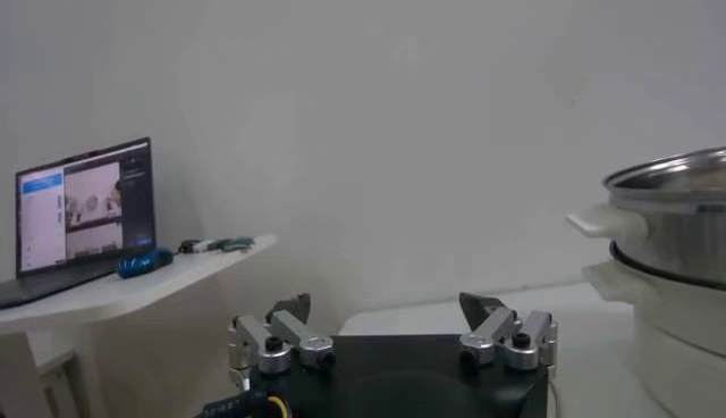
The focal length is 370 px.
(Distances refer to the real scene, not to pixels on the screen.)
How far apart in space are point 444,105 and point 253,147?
0.386m

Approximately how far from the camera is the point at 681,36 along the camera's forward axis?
593mm

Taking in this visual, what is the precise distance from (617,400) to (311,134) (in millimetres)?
617

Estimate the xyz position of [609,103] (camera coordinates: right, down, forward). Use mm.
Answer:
(414, -185, 629)

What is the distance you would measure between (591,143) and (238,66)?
676 mm

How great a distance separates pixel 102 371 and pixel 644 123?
1.265 metres

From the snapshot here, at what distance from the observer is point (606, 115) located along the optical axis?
632 millimetres

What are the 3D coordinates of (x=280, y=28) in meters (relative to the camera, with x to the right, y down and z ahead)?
(-0.165, -0.353, 0.715)

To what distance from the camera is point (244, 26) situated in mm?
727

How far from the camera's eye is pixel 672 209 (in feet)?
0.905

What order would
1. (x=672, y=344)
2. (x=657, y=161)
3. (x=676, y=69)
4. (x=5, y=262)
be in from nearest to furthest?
(x=672, y=344) < (x=657, y=161) < (x=676, y=69) < (x=5, y=262)

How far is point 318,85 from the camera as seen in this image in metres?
0.717

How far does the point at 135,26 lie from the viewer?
767 mm

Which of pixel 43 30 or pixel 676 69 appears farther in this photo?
pixel 43 30

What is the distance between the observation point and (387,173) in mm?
720

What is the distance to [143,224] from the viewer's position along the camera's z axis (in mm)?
686

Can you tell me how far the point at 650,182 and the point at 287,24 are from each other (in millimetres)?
646

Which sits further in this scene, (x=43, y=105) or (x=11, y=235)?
(x=11, y=235)

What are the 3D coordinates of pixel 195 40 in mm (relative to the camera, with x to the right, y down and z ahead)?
(-346, -348, 748)

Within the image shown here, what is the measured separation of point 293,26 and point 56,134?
0.606 metres

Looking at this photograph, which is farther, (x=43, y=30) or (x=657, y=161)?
(x=43, y=30)

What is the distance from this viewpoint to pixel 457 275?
731 mm

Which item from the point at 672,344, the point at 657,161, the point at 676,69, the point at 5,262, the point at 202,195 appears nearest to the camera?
the point at 672,344
